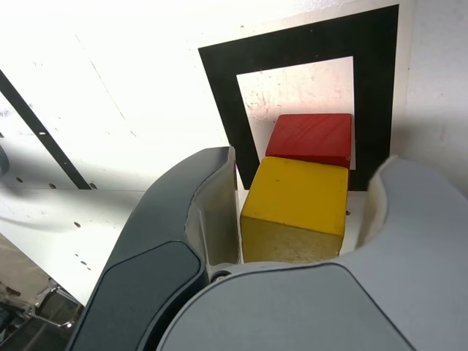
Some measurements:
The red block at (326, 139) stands 3.8 centimeters high.
